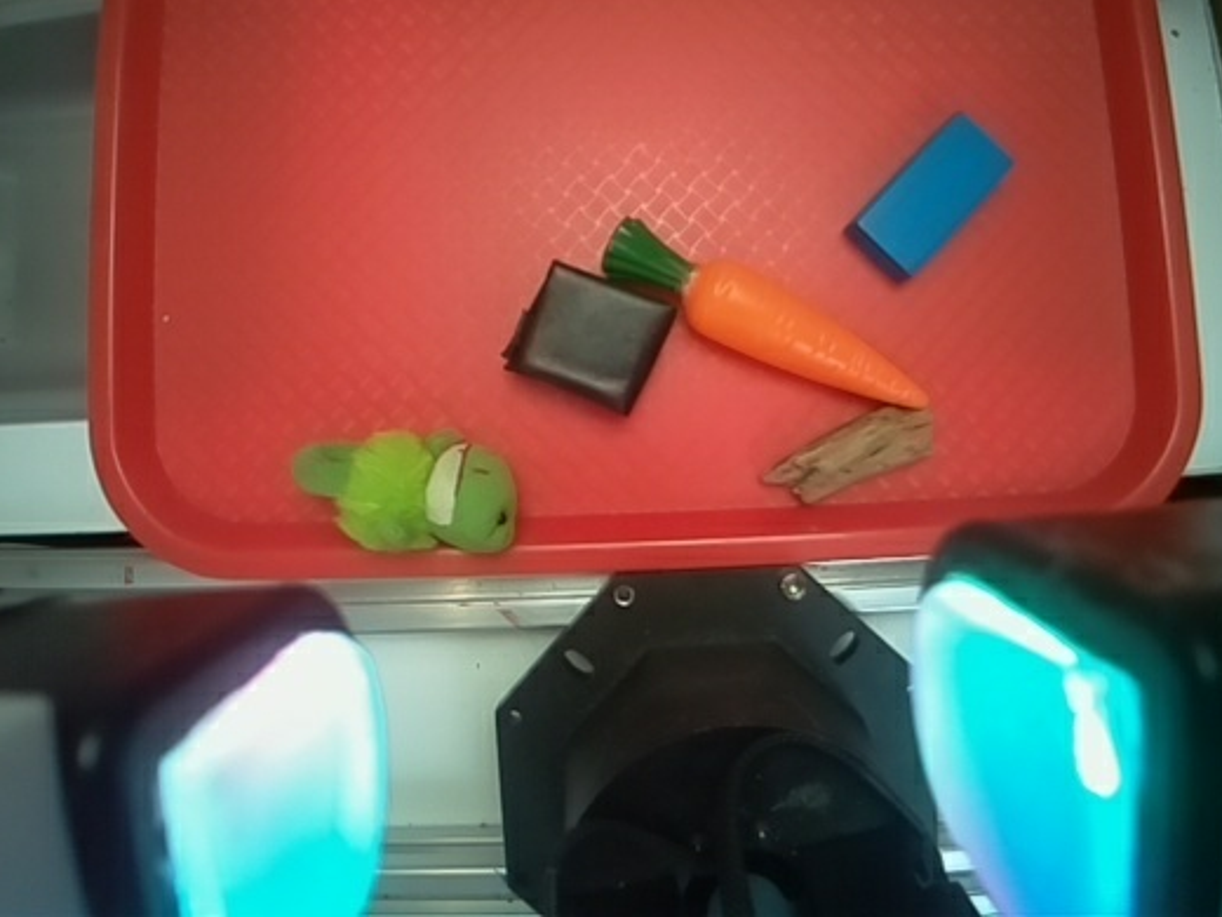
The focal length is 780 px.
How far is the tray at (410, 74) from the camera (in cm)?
29.4
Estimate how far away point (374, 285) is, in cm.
28.7
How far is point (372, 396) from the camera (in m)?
0.284
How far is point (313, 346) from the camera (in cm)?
28.5
